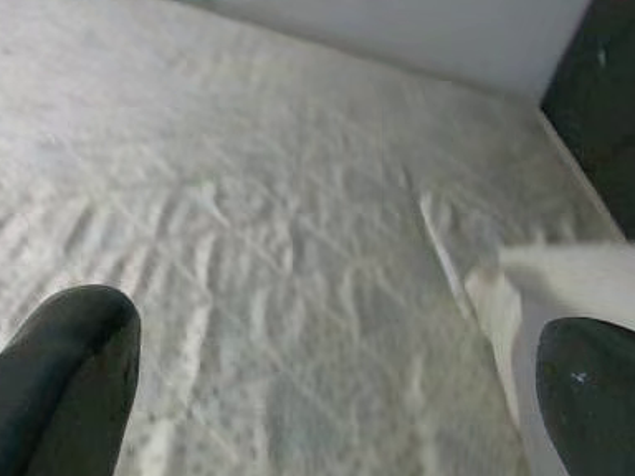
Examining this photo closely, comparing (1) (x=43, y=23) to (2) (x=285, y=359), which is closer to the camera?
(2) (x=285, y=359)

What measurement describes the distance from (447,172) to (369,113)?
186 millimetres

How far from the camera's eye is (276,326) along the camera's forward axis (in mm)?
626

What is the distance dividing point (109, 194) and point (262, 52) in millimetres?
594

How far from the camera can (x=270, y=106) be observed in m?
1.04

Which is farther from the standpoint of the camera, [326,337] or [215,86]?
[215,86]

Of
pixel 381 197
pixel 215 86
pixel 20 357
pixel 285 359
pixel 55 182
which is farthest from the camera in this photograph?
pixel 215 86

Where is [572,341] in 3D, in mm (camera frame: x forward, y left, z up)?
(94, -36, -15)

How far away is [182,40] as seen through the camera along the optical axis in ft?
3.82

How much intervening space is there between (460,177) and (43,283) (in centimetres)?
64.4

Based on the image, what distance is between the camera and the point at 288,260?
72.0cm

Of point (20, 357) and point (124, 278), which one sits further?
point (124, 278)

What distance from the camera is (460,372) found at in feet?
2.15

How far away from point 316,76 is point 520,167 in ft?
1.24

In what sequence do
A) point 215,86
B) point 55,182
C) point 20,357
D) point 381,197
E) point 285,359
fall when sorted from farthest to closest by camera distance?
point 215,86 > point 381,197 > point 55,182 > point 285,359 > point 20,357

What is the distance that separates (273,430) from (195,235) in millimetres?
259

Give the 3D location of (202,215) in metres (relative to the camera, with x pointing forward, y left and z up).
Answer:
(0.741, 0.125, 0.023)

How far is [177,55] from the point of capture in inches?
43.41

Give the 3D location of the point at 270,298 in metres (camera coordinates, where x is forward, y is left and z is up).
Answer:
(0.656, 0.045, -0.060)

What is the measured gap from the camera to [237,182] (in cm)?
82.1

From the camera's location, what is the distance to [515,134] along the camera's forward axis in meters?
1.23

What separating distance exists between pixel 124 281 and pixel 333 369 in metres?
0.21

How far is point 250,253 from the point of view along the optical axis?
2.322 ft
